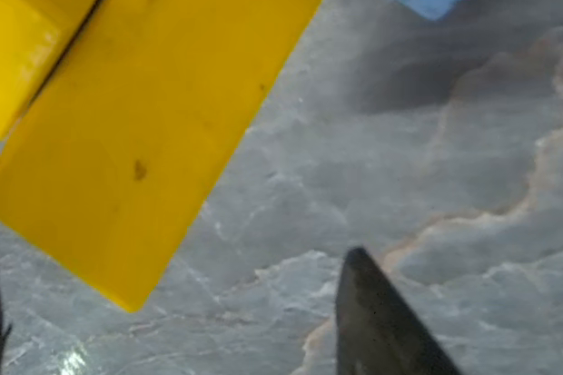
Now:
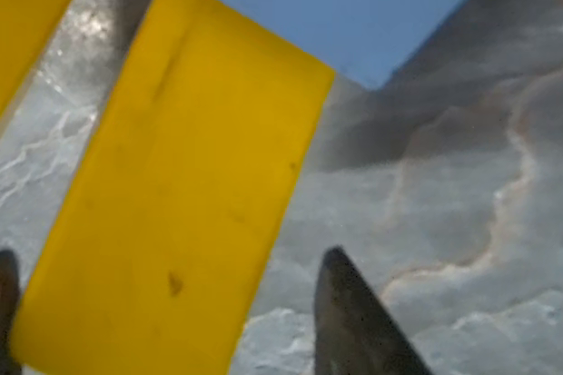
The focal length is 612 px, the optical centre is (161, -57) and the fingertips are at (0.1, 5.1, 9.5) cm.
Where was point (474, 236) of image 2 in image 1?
[512, 184]
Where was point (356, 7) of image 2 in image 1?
out of view
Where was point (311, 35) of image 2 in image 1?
out of view
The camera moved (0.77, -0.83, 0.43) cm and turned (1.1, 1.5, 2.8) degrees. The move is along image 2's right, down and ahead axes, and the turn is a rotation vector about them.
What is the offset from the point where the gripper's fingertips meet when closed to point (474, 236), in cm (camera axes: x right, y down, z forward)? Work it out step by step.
Same point in image 1: (512, 184)
Lens distortion: small
Without the rotation = (512, 184) rotated by (-1.1, -1.5, -2.8) degrees = (505, 177)
Parallax in y = 177 - 236 = -59 px
Pixels from centre = 177 - (-57) = 234 px
Depth = (focal length * move down - pixels from centre * move ahead) / parallax = (612 * (-0.83) - 234 * 0.43) / (-59) = (-507.96 - 100.62) / (-59) = -608.58 / (-59) = 10.3 cm
Right of the camera: about 5.3 cm
Down from the camera: about 4.6 cm
From the fingertips = (right, down, depth) - fingertips = (5.3, 4.6, 10.3) - (0.1, 5.1, 9.5) = (5.2, -0.5, 0.8) cm
If I closed now, would that point be between the fingertips? no
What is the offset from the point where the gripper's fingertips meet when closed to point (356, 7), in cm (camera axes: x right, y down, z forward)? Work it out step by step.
Same point in image 1: out of view, so can't triangulate
Depth: about 7.6 cm
Right of the camera = (x - centre x) * depth / focal length = (356 - 161) * 7.6 / 612 = 2.4 cm
Down from the camera = (y - centre y) * depth / focal length = (7 - (-57)) * 7.6 / 612 = 0.8 cm
From the fingertips = (right, down, depth) - fingertips = (2.4, 0.8, 7.6) - (0.1, 5.1, 9.5) = (2.3, -4.3, -1.9) cm
If I closed now, would that point be between the fingertips? no
